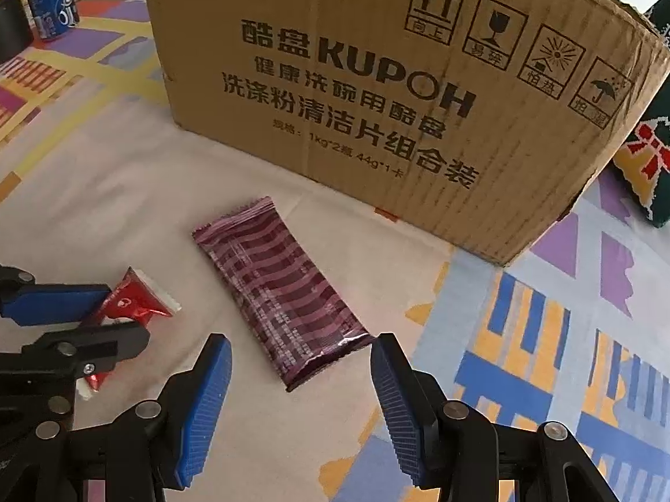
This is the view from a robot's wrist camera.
[request] Would pulling the maroon striped snack bar toward the red packet at (137, 297) mean dragging it to the left in the image?
[A] yes
[B] no
[reply] [A]
[request] Always grabbing the leftmost remaining item in view, which of the red packet at (137, 297) or the maroon striped snack bar gets picked second?
[A] the red packet
[B] the maroon striped snack bar
[reply] [B]
